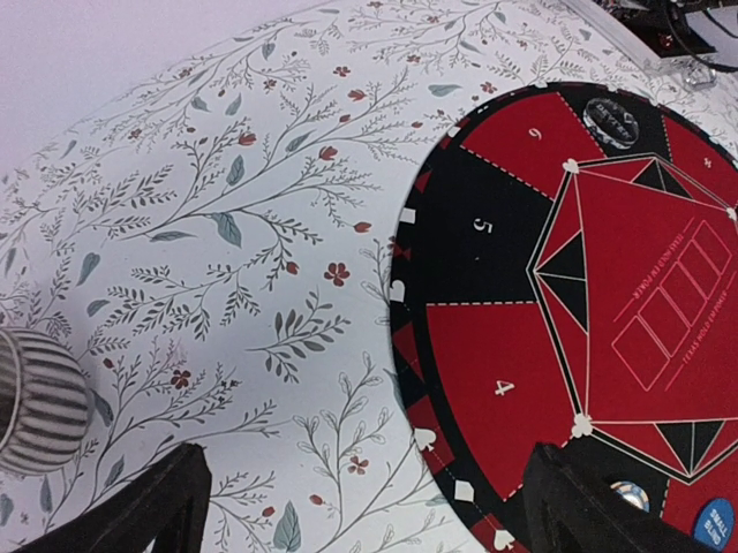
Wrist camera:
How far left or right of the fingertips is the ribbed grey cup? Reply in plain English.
7.4in to the left, approximately.
